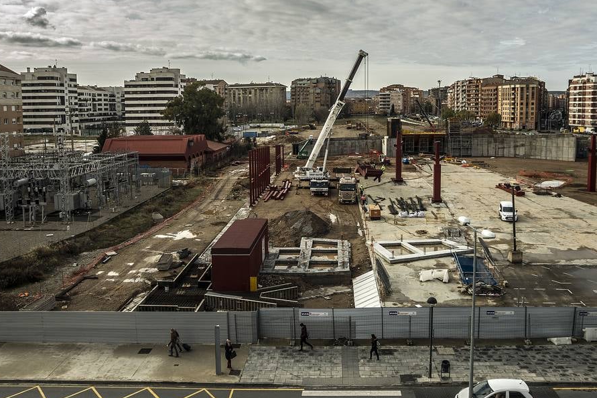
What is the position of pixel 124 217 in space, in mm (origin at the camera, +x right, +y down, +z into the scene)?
(-16881, 1697, 48342)

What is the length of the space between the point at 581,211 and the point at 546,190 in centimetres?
941

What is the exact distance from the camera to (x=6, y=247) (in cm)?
3797

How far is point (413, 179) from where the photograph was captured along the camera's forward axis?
223 feet

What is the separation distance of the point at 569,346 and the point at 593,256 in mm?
15337

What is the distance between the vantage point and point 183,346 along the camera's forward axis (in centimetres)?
2166

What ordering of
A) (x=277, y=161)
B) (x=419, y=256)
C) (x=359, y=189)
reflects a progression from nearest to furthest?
(x=419, y=256) < (x=359, y=189) < (x=277, y=161)

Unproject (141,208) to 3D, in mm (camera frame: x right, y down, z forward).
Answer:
(-16460, 856, 52242)

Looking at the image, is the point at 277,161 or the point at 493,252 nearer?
the point at 493,252

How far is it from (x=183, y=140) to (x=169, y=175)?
10623mm

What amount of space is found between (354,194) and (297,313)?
32.2 m

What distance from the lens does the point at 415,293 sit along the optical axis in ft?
92.4

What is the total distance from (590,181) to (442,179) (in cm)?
1813

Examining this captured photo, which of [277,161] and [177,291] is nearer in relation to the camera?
[177,291]

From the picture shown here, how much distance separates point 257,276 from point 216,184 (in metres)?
38.8

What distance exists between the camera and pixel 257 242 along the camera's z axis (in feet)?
100

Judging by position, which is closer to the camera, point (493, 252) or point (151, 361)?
point (151, 361)

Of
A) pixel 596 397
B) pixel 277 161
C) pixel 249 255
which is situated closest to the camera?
pixel 596 397

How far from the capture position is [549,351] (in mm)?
20981

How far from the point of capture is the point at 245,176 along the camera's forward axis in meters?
73.5

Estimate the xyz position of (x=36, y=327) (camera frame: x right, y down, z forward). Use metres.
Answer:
(-11.64, 5.68, 22.71)

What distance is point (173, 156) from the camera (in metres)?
74.1

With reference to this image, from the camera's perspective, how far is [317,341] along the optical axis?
22.4m
